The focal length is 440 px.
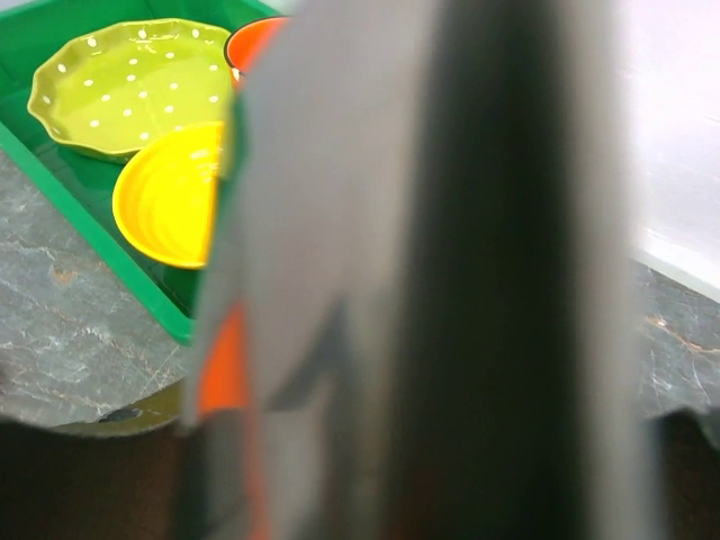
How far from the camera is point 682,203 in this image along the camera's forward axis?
0.31 metres

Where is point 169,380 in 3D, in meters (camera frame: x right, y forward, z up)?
(-0.115, 0.268, -0.067)

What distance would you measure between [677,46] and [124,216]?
34.6 cm

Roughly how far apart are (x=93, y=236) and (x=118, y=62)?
26.0 cm

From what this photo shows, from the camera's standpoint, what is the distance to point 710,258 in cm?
32.6

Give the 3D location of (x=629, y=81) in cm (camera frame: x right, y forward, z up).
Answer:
(17.5, 28.0, 12.2)

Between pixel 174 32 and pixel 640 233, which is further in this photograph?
pixel 174 32

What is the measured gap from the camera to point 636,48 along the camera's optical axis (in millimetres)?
266

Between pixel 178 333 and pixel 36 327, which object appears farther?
pixel 36 327

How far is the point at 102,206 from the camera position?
1.100 ft

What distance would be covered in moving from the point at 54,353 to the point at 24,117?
0.798 ft

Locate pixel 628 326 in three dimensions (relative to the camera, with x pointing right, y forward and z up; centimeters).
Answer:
(18.9, 30.5, -3.9)

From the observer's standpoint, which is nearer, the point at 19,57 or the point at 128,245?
the point at 128,245

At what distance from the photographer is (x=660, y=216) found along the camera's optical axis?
32.9 cm

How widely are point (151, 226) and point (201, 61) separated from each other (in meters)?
0.22

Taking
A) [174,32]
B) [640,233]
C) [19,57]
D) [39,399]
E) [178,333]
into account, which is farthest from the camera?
[174,32]

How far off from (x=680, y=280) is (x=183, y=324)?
34.6 cm

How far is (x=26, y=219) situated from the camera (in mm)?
329

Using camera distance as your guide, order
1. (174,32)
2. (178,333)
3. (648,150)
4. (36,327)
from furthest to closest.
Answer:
(174,32), (648,150), (36,327), (178,333)

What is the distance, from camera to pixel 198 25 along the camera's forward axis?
43.5cm

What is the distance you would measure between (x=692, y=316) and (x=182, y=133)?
1.261ft

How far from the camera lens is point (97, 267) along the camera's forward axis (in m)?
0.31

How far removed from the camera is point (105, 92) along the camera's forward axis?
0.40m
